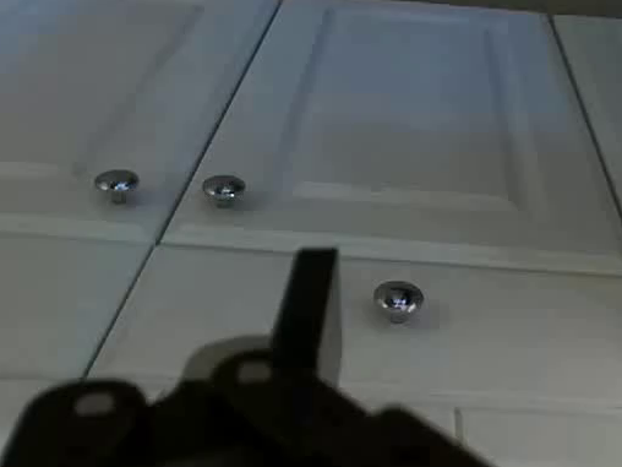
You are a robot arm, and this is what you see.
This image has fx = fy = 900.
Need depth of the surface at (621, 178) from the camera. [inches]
28.8

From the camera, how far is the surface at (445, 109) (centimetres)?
84.4

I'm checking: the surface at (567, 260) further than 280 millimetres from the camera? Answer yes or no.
Yes.

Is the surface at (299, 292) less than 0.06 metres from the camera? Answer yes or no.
No.

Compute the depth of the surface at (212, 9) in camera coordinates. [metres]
1.097

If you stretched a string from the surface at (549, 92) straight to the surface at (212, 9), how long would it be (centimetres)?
43.4

